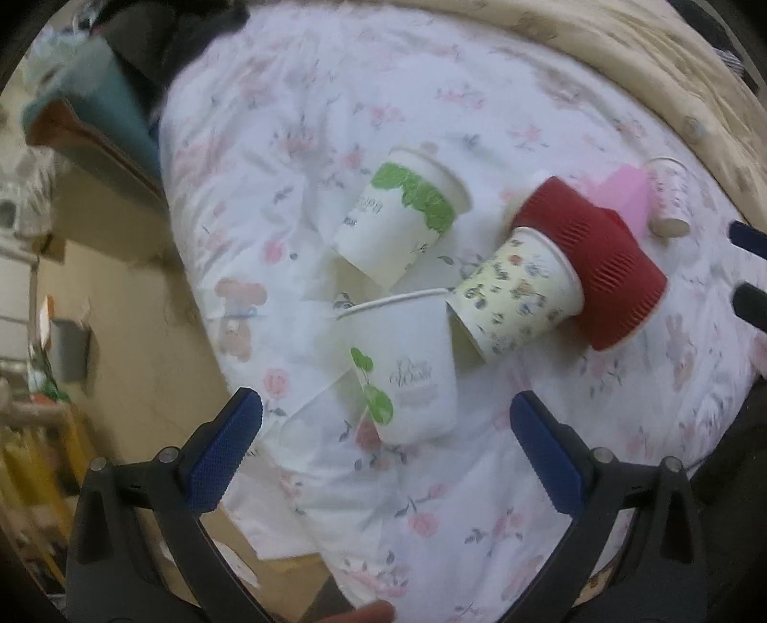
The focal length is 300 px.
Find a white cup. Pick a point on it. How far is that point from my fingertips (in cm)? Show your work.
Where the fingertips would meet: pixel (384, 384), depth ≈ 13.1 cm
White cup: pixel (398, 338), depth ≈ 15.0 cm
Ahead = object depth − fingertip depth = 15.0 − 13.1 = 1.9 cm
Right of the fingertips ≈ 0.7 cm
Down from the fingertips ≈ -1.9 cm
Distance = √(ahead² + right² + down²) = √(1.9² + 0.7² + (-1.9)²) = 2.8 cm
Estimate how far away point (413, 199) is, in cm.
16.5
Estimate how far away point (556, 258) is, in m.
0.148
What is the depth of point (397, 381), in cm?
14.9
